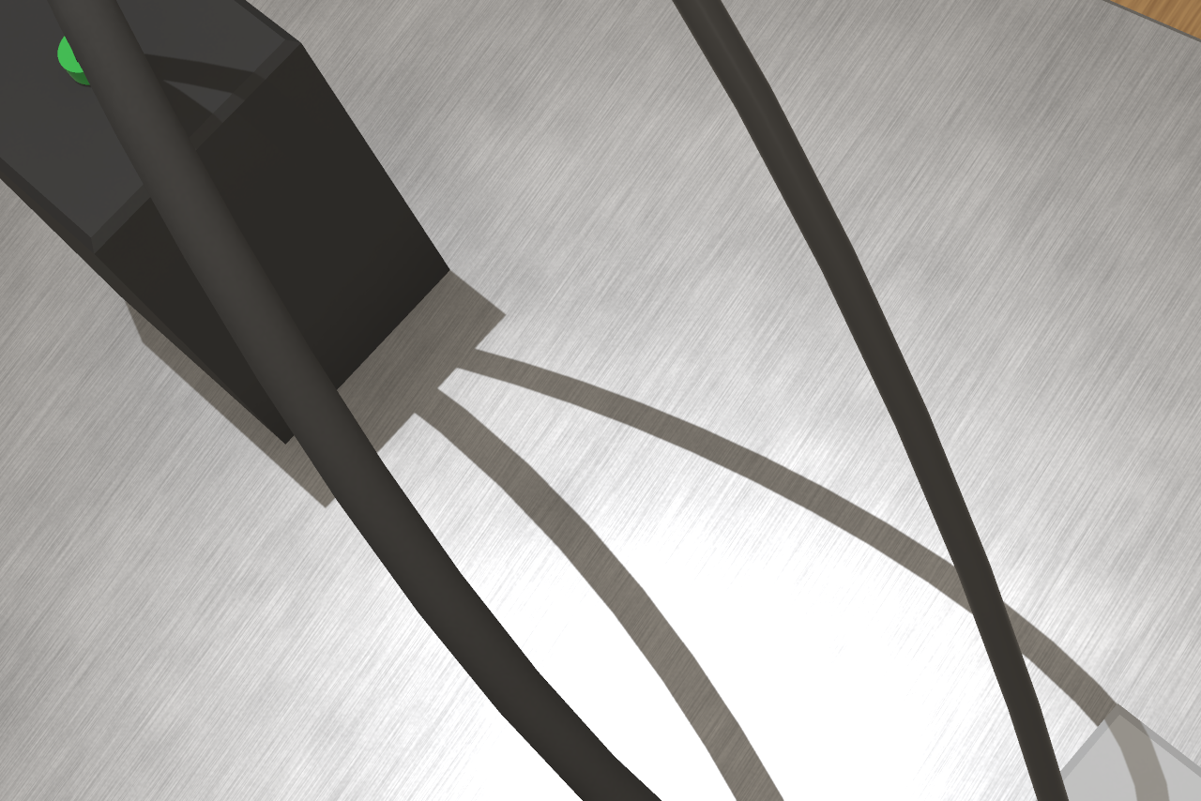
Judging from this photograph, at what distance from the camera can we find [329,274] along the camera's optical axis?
19.25 inches

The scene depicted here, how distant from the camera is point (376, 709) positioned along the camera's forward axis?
1.605ft

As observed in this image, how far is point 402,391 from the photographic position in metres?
0.521

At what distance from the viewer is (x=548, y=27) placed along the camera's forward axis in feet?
1.816

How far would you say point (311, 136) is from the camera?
17.76 inches

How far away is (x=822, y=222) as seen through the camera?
0.270 m

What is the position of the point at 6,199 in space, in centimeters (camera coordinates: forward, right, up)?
(57.2, -16.8, 5.7)

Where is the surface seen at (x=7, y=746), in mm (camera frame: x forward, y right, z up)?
(507, -149, -87)

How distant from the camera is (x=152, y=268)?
0.438 metres

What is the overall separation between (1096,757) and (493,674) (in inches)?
7.38

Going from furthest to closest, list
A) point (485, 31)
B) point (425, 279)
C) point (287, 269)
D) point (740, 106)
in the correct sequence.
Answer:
point (485, 31) → point (425, 279) → point (287, 269) → point (740, 106)

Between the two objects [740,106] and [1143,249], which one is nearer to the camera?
[740,106]

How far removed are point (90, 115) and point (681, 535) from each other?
6.64 inches

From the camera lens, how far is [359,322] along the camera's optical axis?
1.679ft

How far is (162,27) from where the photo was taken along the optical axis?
0.437m

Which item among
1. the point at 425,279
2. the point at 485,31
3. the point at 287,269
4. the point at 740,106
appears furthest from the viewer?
the point at 485,31

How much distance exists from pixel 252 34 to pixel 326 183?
4.7 centimetres

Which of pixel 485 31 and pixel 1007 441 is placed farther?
pixel 485 31

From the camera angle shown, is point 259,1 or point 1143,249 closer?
point 1143,249

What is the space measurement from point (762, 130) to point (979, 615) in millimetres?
99

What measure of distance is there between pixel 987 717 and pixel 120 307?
0.256 meters

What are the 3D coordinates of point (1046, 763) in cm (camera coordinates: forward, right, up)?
(34.7, 7.7, -6.2)
